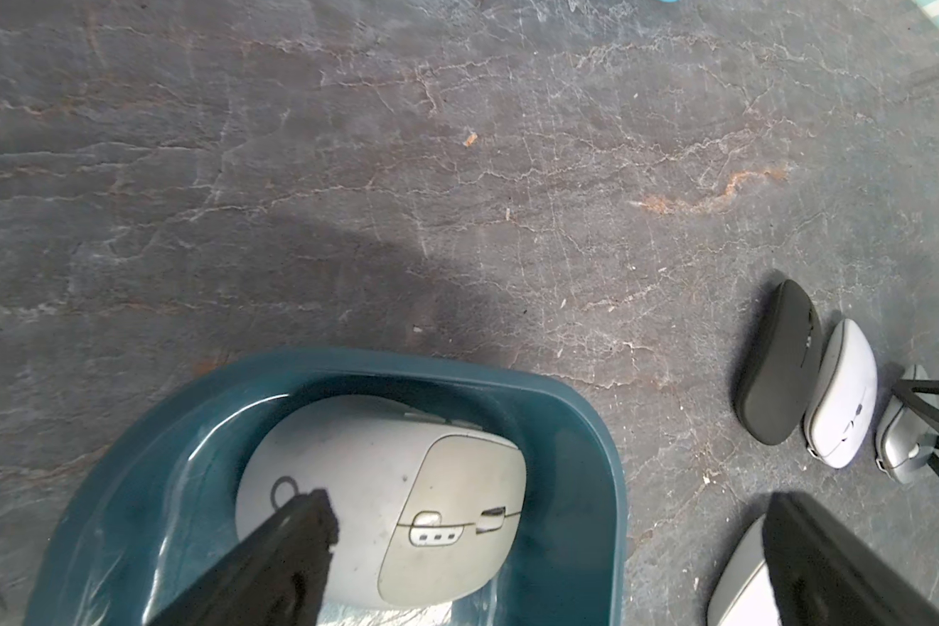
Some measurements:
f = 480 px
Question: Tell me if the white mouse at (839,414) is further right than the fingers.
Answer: Yes.

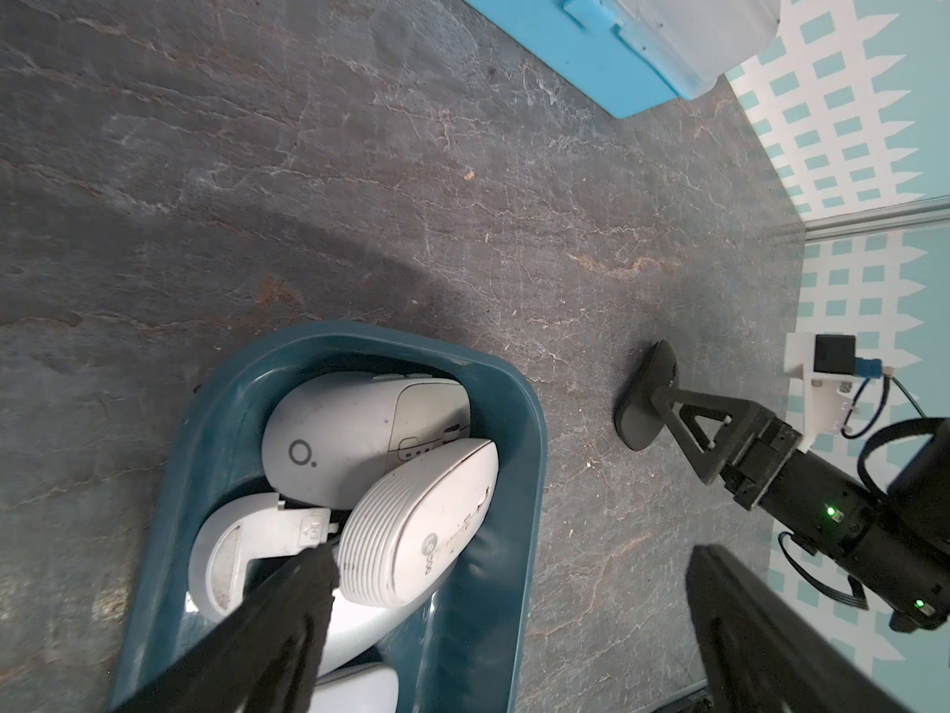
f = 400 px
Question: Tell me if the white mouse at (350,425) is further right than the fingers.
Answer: No.

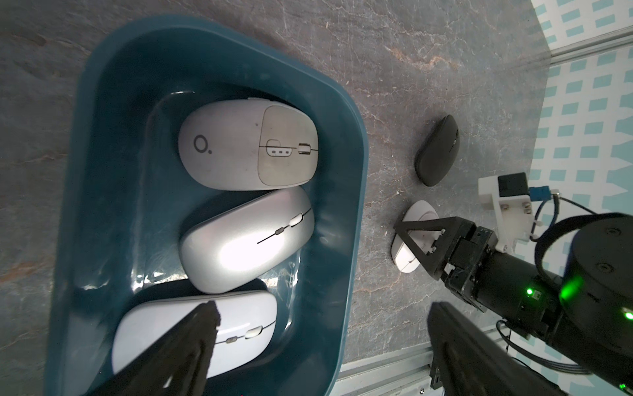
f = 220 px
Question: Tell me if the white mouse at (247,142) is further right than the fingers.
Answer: No.

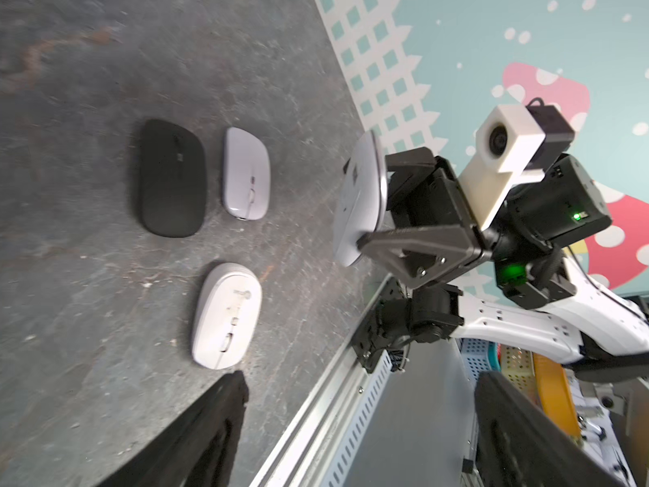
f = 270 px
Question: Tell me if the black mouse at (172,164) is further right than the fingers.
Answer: No.

